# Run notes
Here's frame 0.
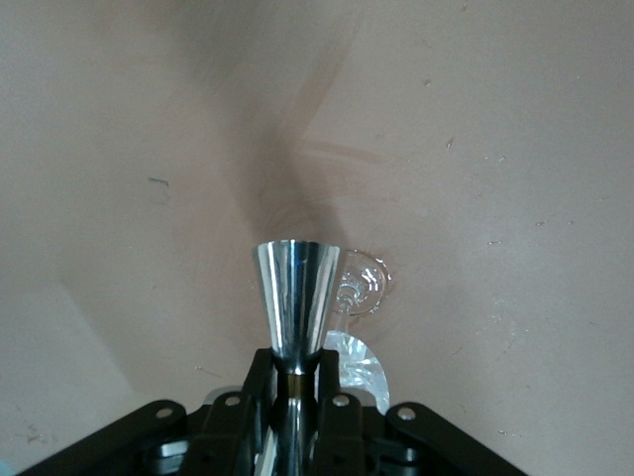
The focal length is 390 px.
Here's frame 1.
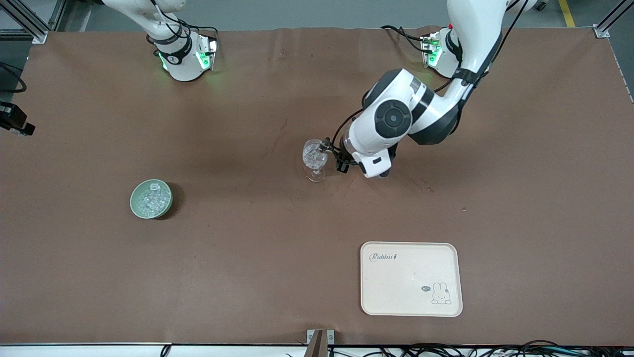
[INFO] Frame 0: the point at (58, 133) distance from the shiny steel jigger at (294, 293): 33.1 centimeters
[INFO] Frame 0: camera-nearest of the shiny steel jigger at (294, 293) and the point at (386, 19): The shiny steel jigger at (294, 293)
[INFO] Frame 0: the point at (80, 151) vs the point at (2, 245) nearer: The point at (80, 151)
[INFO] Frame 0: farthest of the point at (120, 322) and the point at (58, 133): The point at (120, 322)
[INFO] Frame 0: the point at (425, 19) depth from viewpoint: 26.4 centimeters
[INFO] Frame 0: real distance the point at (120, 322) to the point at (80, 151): 19.3 centimeters
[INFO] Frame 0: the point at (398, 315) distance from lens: 37.0 centimeters
